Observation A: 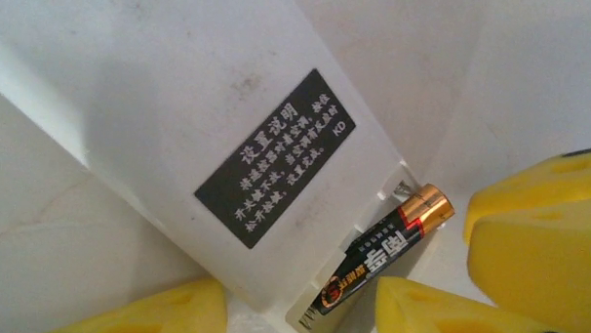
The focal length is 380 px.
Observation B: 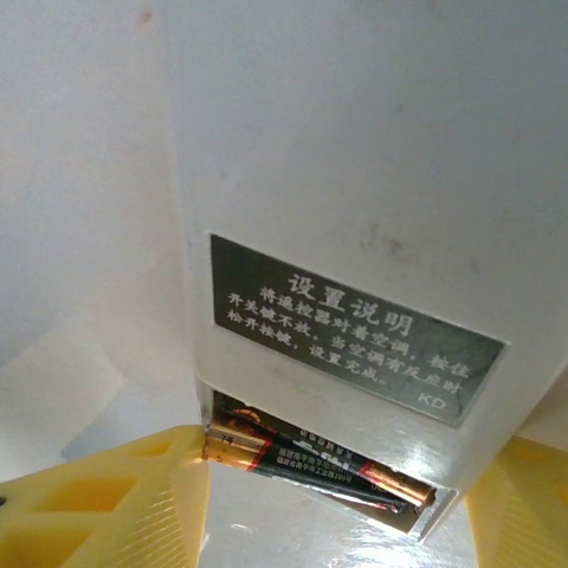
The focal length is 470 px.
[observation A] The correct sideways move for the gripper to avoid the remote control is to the right.
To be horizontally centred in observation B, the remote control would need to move left.
